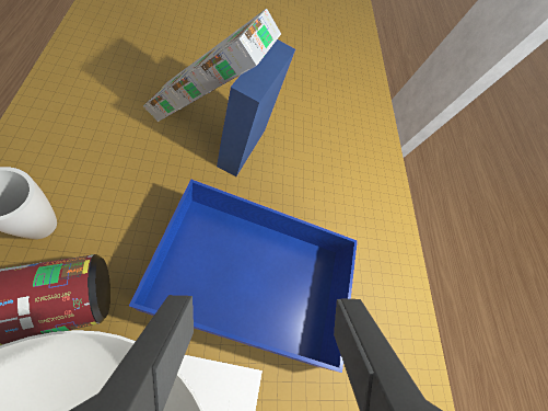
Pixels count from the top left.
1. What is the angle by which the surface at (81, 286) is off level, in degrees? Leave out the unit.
4
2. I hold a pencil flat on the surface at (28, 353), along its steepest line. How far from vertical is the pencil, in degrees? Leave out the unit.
29
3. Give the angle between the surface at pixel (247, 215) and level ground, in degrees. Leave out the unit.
88
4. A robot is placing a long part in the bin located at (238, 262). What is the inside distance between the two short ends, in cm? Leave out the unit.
21.1
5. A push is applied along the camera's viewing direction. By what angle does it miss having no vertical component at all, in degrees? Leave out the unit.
61
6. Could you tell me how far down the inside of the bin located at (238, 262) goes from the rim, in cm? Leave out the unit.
5.1
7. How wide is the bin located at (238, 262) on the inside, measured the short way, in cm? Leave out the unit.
13.9
